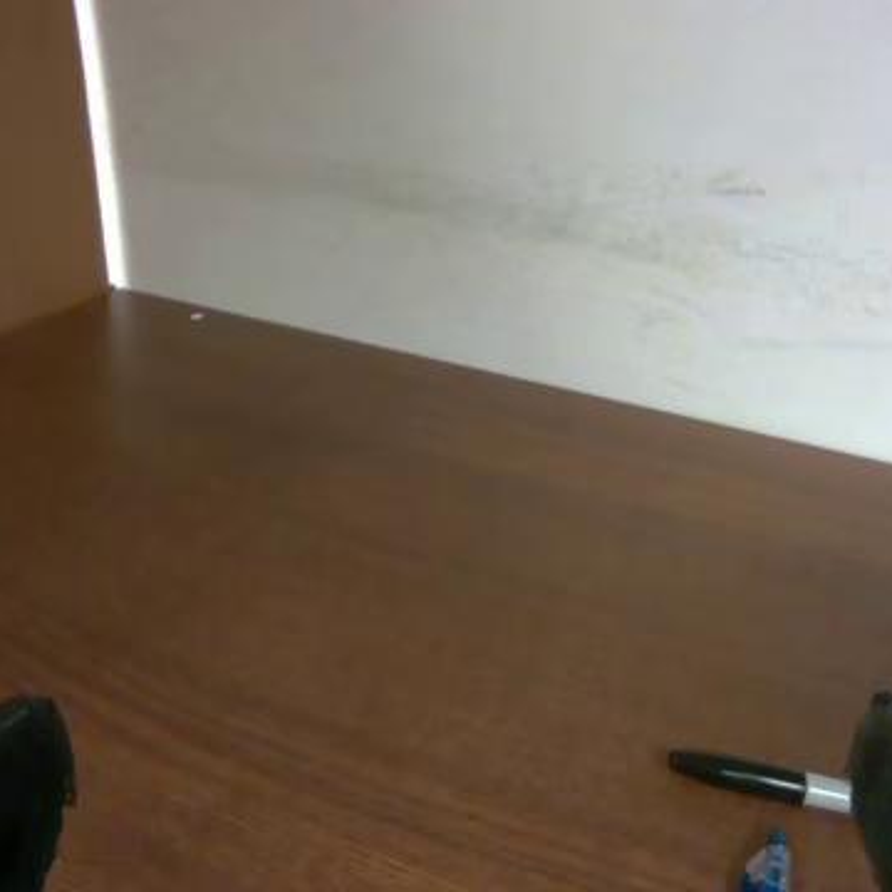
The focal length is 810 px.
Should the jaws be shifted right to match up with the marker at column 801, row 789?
Yep.

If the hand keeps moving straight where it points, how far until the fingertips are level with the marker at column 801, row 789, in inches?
5.8

